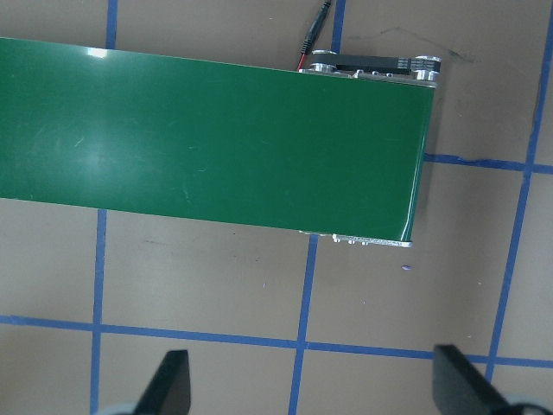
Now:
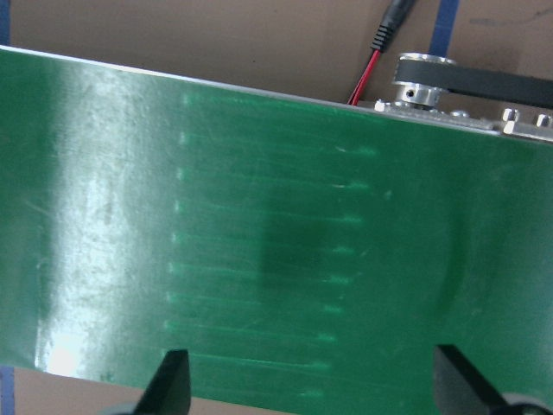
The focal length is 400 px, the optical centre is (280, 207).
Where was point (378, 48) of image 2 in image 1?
[304, 52]
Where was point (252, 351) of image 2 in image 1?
[251, 194]
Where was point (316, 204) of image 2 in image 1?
[276, 116]
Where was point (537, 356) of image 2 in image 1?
[389, 187]
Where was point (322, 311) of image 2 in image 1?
[283, 170]
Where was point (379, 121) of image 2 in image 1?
[301, 76]
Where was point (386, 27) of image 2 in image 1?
[307, 42]
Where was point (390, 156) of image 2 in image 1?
[307, 91]
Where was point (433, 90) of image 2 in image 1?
[328, 66]
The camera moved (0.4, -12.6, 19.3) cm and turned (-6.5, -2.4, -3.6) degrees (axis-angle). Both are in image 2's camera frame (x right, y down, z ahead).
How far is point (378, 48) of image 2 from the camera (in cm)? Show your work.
Match in image 1: (304, 52)
Lens distortion: small
Corrected for the turn = (304, 52) rotated by (6.5, 2.4, 3.6) degrees = (334, -1)
Shift in y = -1 - 48 = -49 px
Pixels from centre = -1 - 207 = -208 px
Depth = (focal length * move down - pixels from centre * move ahead) / shift = (400 * (-12.6) - (-208) * 19.3) / (-49) = (-5040 - (-4014.4)) / (-49) = -1025.6 / (-49) = 20.9 cm
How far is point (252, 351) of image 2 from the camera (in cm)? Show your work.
Match in image 1: (251, 194)
Lens distortion: small
Corrected for the turn = (251, 194) rotated by (6.5, 2.4, 3.6) degrees = (270, 147)
Shift in y = 147 - 351 = -204 px
Pixels from centre = 147 - 207 = -60 px
Depth = (focal length * move down - pixels from centre * move ahead) / shift = (400 * (-12.6) - (-60) * 19.3) / (-204) = (-5040 - (-1158)) / (-204) = -3882 / (-204) = 19.0 cm
